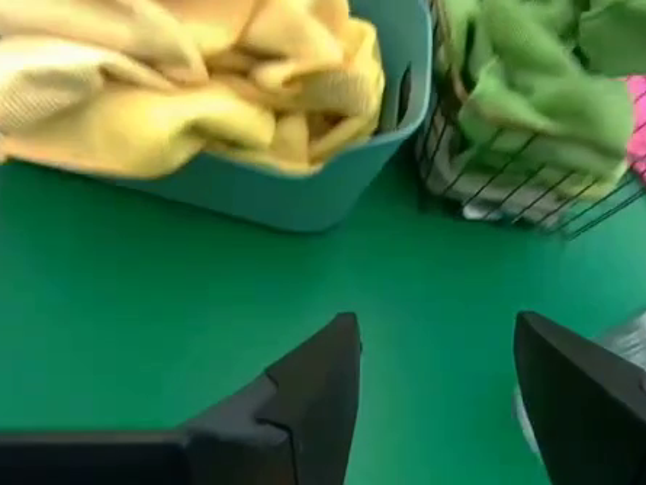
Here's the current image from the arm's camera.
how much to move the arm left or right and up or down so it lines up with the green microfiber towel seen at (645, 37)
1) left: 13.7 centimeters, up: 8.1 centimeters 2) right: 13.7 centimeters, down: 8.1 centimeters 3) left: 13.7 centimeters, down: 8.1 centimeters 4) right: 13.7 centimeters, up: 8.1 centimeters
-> 4)
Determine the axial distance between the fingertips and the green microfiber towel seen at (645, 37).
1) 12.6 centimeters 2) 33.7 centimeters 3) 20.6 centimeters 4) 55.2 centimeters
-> 3)
